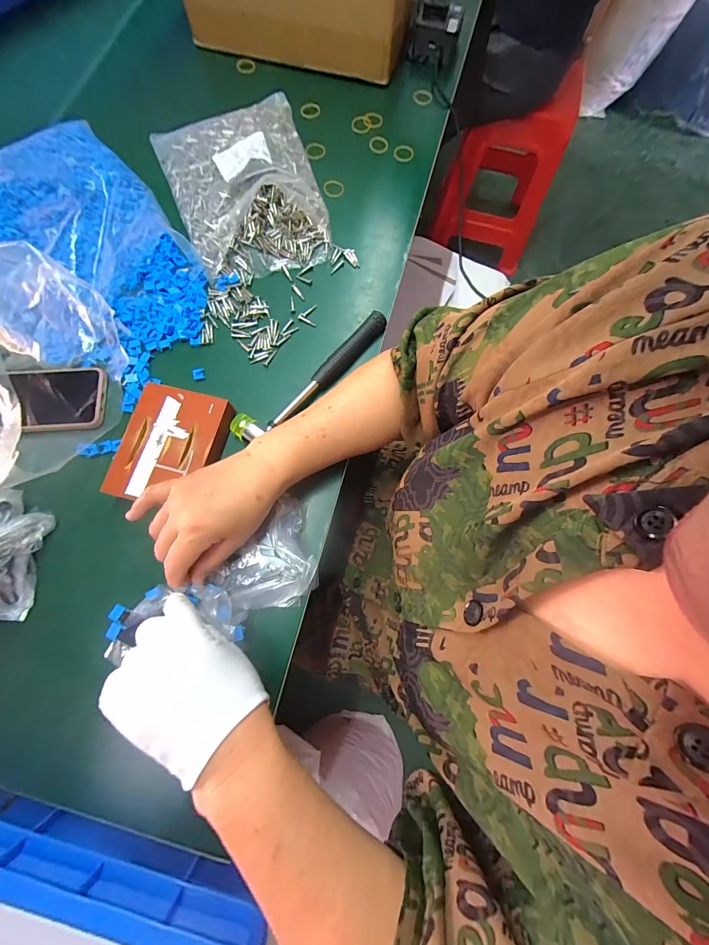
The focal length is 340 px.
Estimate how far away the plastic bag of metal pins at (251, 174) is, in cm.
48.5
